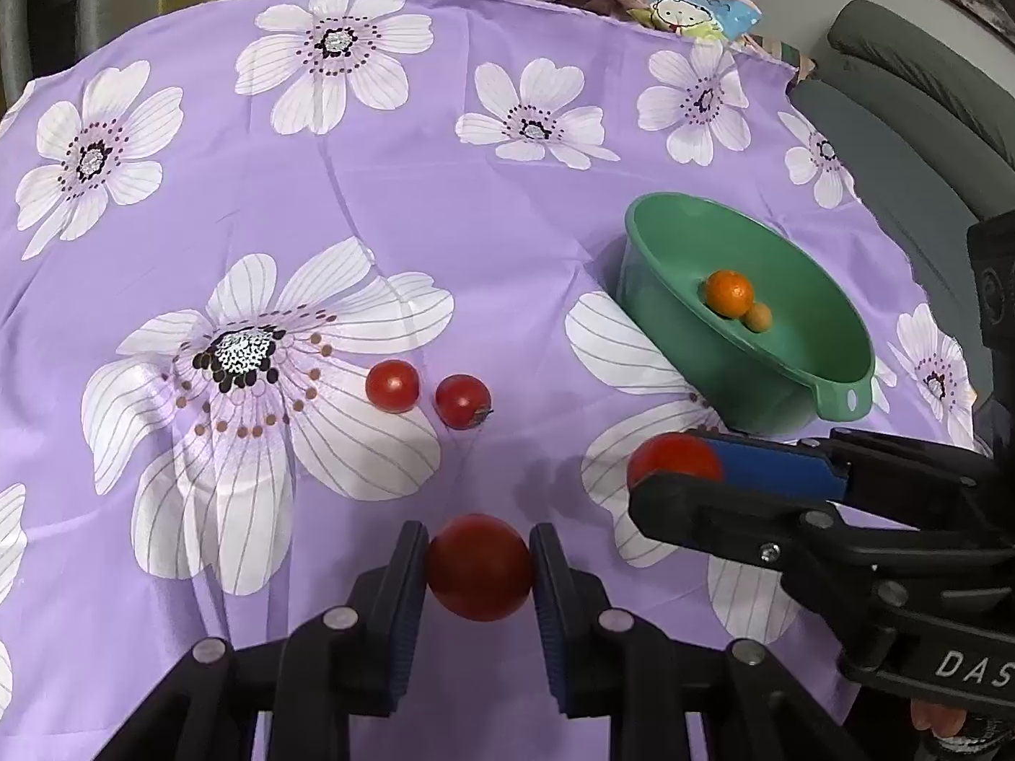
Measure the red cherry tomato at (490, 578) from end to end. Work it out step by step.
Actual span ≈ 2.8 cm
Edge pixels: (442, 530), (519, 607)
Span in pixels = √((519 − 442)² + (607 − 530)²) = 109 px
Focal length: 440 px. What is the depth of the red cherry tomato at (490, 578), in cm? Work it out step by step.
Depth = focal length × actual span ÷ span in pixels = 440 × 2.8 ÷ 109 = 11.3 cm
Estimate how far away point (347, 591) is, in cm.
17.6
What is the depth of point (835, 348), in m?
0.266
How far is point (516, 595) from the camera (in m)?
0.107
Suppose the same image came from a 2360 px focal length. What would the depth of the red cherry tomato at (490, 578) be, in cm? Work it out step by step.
Depth = focal length × actual span ÷ span in pixels = 2360 × 2.8 ÷ 109 = 60.6 cm
